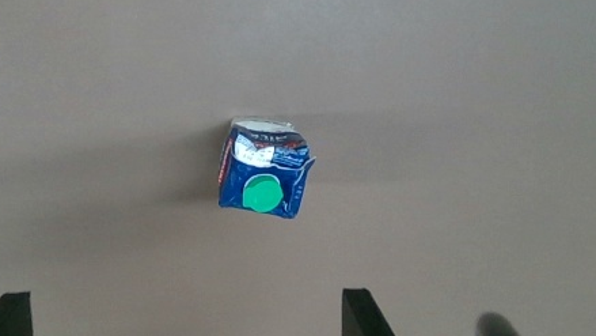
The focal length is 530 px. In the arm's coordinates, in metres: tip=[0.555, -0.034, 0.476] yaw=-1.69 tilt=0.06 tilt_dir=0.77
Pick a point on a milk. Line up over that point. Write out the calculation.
Milk: at (261, 169)
Where the gripper would land: (228, 125)
Gap right in the image ≈ 0.033 m
Gap up in the image ≈ -0.015 m
Image right, in the arm's axes = (cos(yaw), sin(yaw)) = (cos(-1.69), sin(-1.69)) = (-0.119, -0.993)
Image up, in the arm's axes = (-sin(yaw), cos(yaw)) = (0.993, -0.119)
Move = gap right × image right + gap up × image up = 0.033 × (-0.119, -0.993) + (-0.015) × (0.993, -0.119) = (-0.019, -0.031) m
New position = tip + move = (0.555, -0.034) + (-0.019, -0.031) = (0.536, -0.065) m
Distance to move = √((-0.019)² + (-0.031)²) = 0.036 m
Lined up already (within 0.02 m)? 0.036 ≥ 0.02, so no
